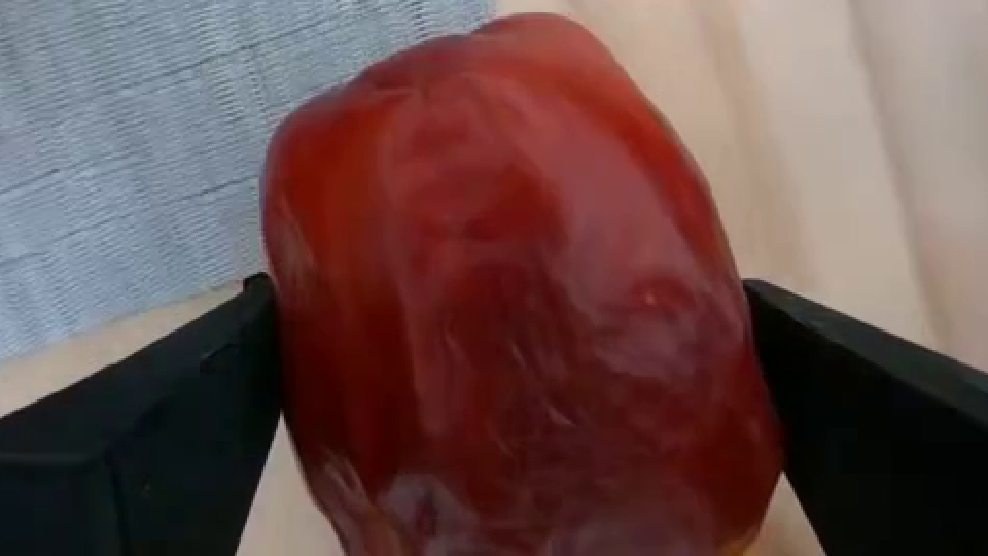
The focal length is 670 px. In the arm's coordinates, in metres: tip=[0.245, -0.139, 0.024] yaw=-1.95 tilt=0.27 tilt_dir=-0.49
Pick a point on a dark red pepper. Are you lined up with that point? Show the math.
Dark red pepper: at (505, 289)
Spot straight below the gripper: (522, 302)
Gap right in the image: about -0.006 m
Gap up in the image: about 0.009 m
Image right, in the arm's axes = (cos(yaw), sin(yaw)) = (cos(-1.95), sin(-1.95)) = (-0.370, -0.929)
Image up, in the arm's axes = (-sin(yaw), cos(yaw)) = (0.929, -0.370)
Move = gap right * image right + gap up * image up = -0.006 * (-0.370, -0.929) + 0.009 * (0.929, -0.370) = (0.011, 0.002) m
New position = tip + move = (0.245, -0.139) + (0.011, 0.002) = (0.256, -0.137) m
Distance to move = sqrt(0.011^2 + 0.002^2) = 0.011 m
Lined up (within 0.02 m)? 0.011 < 0.02, so yes
